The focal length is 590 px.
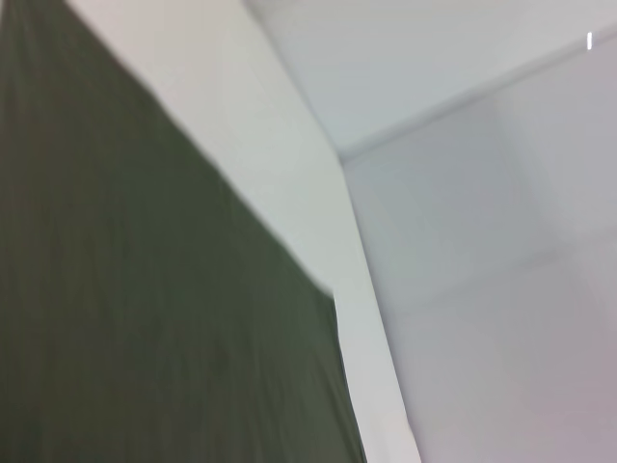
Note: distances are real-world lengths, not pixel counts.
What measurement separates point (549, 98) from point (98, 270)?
1002 mm

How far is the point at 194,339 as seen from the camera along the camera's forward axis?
397mm

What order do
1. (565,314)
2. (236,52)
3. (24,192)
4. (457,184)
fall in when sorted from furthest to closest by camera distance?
(457,184), (565,314), (236,52), (24,192)

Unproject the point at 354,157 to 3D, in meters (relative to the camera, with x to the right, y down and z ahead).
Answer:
(0.109, -0.163, 1.230)

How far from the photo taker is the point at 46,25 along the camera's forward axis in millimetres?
368

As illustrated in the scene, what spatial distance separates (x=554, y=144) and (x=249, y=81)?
591mm

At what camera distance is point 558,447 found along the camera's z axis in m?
0.850

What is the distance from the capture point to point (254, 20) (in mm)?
951

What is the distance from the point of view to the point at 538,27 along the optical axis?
3.623 feet

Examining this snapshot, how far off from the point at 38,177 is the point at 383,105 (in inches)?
37.95

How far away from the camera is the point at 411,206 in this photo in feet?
3.697

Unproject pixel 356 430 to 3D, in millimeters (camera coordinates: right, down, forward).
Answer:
(59, 214, 645)

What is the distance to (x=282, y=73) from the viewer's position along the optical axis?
1011 millimetres

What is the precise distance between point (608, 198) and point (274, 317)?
69.7 centimetres

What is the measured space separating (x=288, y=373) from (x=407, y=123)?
793mm

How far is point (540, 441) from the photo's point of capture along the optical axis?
86.2cm

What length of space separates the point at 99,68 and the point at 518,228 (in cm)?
80.2

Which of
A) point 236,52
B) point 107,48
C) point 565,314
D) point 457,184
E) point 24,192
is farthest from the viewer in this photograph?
point 457,184

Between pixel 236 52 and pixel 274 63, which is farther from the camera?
pixel 274 63

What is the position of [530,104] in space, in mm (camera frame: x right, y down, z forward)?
(429, -246, 1113)

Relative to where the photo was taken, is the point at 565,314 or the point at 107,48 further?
the point at 565,314

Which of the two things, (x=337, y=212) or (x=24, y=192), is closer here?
(x=24, y=192)

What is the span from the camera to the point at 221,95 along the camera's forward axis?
651mm
